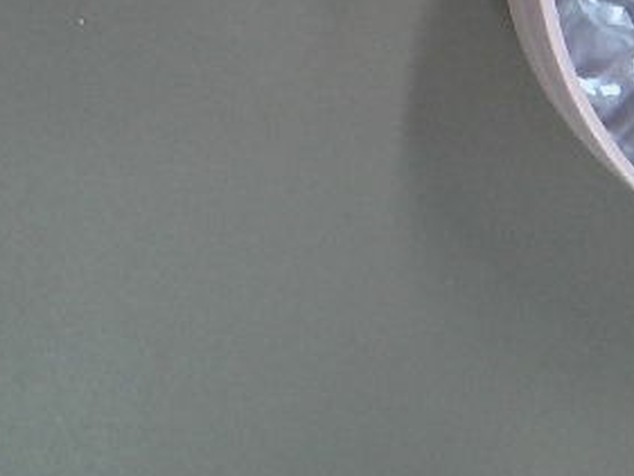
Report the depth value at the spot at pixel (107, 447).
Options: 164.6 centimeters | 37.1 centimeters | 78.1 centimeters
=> 37.1 centimeters
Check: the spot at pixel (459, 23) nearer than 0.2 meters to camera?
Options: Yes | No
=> No
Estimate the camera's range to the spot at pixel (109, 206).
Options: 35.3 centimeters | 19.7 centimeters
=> 35.3 centimeters
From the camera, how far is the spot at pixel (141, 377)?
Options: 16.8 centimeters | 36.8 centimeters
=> 36.8 centimeters
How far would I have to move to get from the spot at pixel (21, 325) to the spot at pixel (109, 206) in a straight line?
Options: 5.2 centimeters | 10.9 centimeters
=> 5.2 centimeters
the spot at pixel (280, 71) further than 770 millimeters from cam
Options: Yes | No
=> No
